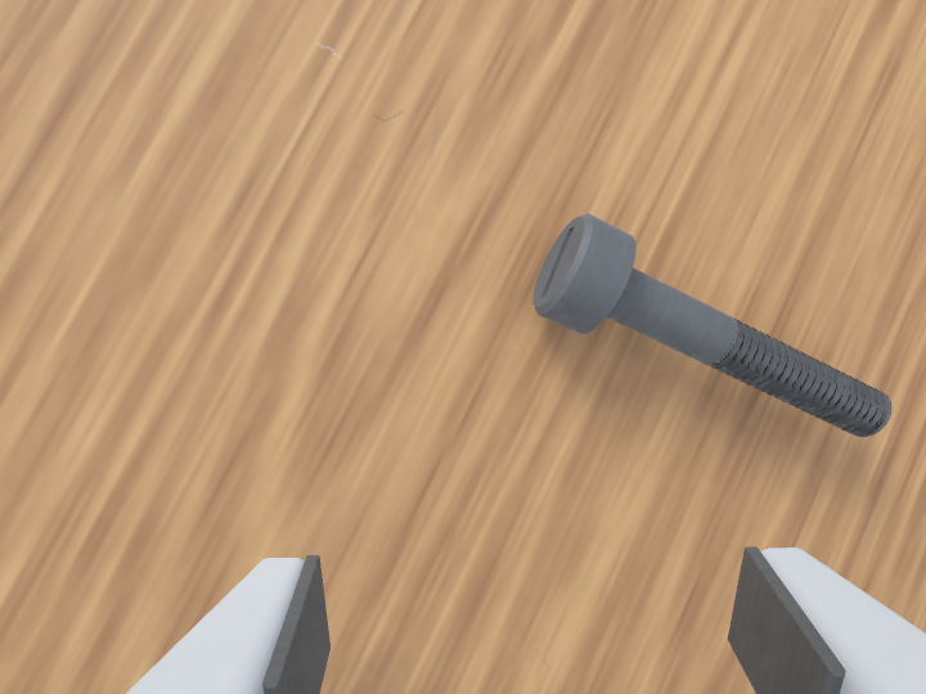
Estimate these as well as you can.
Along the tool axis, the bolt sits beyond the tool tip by 2.6cm.
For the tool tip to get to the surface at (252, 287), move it 4.5cm left, 4.0cm up and 2.9cm forward.
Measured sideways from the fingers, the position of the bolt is 2.9cm right.
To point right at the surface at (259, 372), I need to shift 4.4cm left and 2.7cm up.
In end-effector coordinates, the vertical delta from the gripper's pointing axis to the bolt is 3.4cm up.
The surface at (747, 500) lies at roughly 11.9cm from the camera.
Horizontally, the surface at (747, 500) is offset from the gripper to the right.
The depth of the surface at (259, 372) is 10.1cm.
